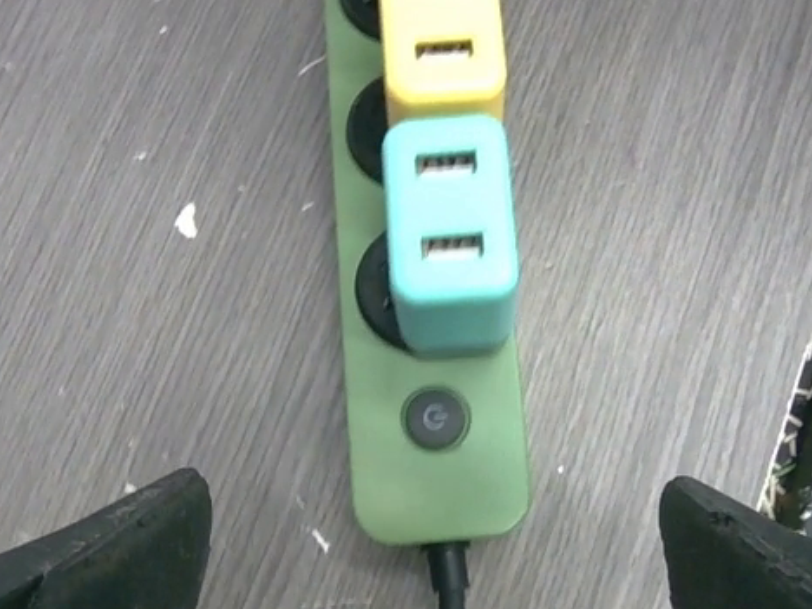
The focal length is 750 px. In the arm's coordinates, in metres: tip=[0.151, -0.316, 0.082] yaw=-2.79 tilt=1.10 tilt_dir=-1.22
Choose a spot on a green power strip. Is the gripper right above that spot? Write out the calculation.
Green power strip: at (443, 491)
Where the gripper would land: (437, 507)
Gap right in the picture ≈ 0.001 m
Gap up in the picture ≈ 0.004 m
Picture right, in the arm's axes = (cos(yaw), sin(yaw)) = (cos(-2.79), sin(-2.79)) = (-0.939, -0.344)
Picture up, in the arm's axes = (-sin(yaw), cos(yaw)) = (0.344, -0.939)
Move = gap right * picture right + gap up * picture up = 0.001 * (-0.939, -0.344) + 0.004 * (0.344, -0.939) = (0.000, -0.004) m
Goal = tip + move = (0.151, -0.316) + (0.000, -0.004) = (0.151, -0.320) m
Distance to move = sqrt(0.000^2 + (-0.004)^2) = 0.004 m
Lined up (within 0.02 m)? 0.004 < 0.02, so yes
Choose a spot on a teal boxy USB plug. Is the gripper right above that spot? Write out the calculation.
Teal boxy USB plug: at (443, 160)
Where the gripper would land: (437, 507)
Gap right in the picture ≈ 0.003 m
Gap up in the picture ≈ 0.066 m
Picture right, in the arm's axes = (cos(yaw), sin(yaw)) = (cos(-2.79), sin(-2.79)) = (-0.939, -0.344)
Picture up, in the arm's axes = (-sin(yaw), cos(yaw)) = (0.344, -0.939)
Move = gap right * picture right + gap up * picture up = 0.003 * (-0.939, -0.344) + 0.066 * (0.344, -0.939) = (0.020, -0.063) m
Goal = tip + move = (0.151, -0.316) + (0.020, -0.063) = (0.171, -0.379) m
Distance to move = sqrt(0.020^2 + (-0.063)^2) = 0.066 m
Lined up (within 0.02 m)? 0.066 >= 0.02, so no
